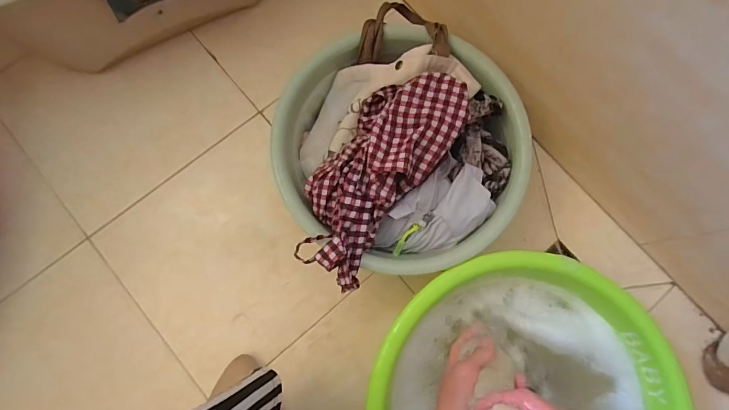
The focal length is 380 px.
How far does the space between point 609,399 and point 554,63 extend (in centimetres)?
40.9

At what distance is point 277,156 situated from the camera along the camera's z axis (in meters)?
0.46

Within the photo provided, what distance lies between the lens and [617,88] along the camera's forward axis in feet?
1.32

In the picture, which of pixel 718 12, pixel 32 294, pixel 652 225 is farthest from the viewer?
pixel 32 294

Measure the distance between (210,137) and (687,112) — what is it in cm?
58.9

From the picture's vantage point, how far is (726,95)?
1.069 ft

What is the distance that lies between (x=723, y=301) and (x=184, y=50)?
857mm

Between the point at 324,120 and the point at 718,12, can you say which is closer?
the point at 718,12

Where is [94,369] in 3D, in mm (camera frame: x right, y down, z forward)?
(-372, 227, 541)

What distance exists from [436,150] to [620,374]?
350 millimetres

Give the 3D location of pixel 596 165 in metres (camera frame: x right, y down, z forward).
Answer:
(0.318, -0.054, 0.510)

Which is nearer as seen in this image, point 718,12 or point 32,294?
point 718,12

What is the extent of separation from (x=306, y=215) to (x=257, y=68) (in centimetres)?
30.3

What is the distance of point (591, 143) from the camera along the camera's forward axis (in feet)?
1.61

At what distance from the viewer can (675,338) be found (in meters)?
0.52

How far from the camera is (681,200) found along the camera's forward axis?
0.43 metres

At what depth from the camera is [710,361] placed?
504 mm

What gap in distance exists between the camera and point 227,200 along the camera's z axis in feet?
1.89

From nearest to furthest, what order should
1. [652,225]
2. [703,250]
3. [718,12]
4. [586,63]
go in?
[718,12] < [586,63] < [703,250] < [652,225]

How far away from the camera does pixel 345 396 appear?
52.1cm

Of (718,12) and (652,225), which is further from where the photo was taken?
(652,225)

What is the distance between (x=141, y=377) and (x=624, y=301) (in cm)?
62.9

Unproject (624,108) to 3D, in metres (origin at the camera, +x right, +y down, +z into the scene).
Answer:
(0.288, -0.107, 0.411)
